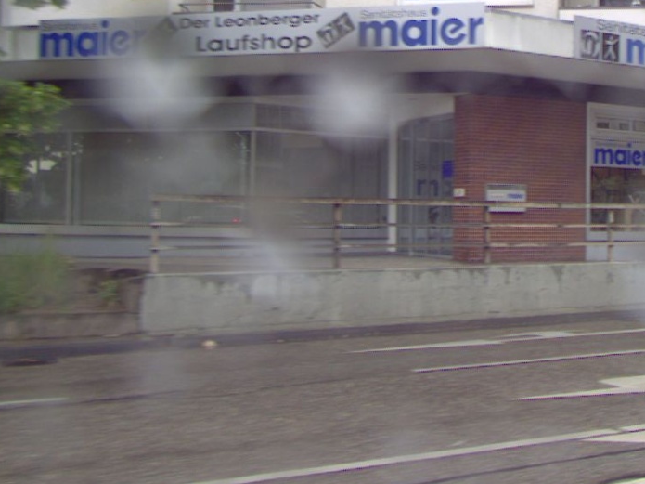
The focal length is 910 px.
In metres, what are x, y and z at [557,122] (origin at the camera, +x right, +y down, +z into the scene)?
(4.06, -1.98, 15.38)

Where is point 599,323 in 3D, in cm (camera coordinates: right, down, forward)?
(354, 100, 1145)

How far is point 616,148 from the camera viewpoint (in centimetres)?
1598

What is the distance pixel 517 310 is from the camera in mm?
12757

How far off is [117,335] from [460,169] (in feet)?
21.3

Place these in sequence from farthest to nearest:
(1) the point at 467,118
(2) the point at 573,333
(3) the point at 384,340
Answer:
(1) the point at 467,118 → (2) the point at 573,333 → (3) the point at 384,340

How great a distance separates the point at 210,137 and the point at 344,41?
3.82 meters

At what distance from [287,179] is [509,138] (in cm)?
411

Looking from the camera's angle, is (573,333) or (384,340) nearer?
(384,340)

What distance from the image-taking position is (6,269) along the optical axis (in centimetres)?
1077

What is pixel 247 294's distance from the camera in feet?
37.0

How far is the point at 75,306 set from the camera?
36.2 ft

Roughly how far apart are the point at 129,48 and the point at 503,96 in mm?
6104

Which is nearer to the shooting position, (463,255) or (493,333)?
(493,333)

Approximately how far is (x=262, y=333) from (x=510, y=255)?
565 centimetres

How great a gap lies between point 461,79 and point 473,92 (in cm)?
30

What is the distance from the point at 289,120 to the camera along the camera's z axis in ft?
54.4

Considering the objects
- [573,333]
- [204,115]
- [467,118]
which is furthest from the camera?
[204,115]

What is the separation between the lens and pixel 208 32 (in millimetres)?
14295

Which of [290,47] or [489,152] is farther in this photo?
[489,152]

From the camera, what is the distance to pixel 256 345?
11.2 m

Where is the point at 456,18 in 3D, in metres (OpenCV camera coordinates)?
(1.96, -3.15, 13.10)

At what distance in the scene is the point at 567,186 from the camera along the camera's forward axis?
1555cm
